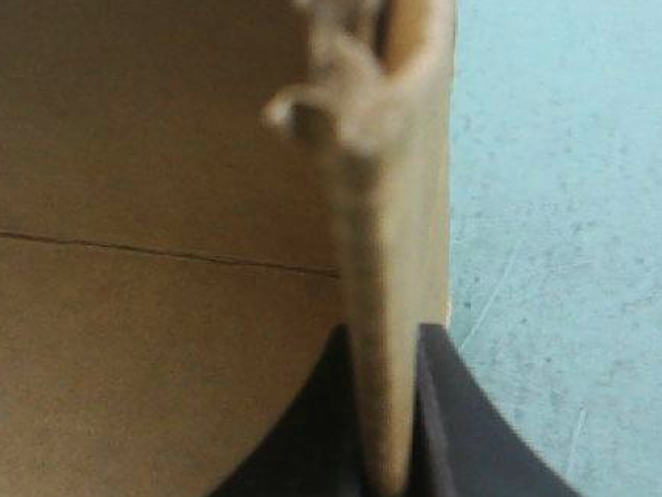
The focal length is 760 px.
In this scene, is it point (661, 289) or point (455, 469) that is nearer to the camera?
point (455, 469)

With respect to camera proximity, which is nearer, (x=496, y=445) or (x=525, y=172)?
(x=496, y=445)

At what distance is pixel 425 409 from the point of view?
93mm

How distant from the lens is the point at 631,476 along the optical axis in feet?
0.78

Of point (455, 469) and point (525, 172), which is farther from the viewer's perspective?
point (525, 172)

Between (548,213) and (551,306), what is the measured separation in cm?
3.4

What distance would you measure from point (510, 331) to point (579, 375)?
26 millimetres

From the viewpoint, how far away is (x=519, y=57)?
0.29 m

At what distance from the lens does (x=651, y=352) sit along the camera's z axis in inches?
9.77

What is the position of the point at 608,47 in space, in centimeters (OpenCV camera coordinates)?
(11.0, -8.0, 29.2)

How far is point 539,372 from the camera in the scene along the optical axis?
25.0 cm

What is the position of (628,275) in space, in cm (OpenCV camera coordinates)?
(10.2, 0.9, 25.8)

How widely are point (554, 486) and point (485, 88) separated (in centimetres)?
23.3

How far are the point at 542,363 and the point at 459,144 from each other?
0.09 metres

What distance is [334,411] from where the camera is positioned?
0.306 feet

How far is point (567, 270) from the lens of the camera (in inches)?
10.26

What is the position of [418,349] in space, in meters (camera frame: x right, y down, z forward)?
(0.012, 0.014, 0.109)

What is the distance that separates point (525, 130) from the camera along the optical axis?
0.28m

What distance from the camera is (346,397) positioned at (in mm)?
97

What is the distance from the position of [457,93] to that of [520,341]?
99 millimetres
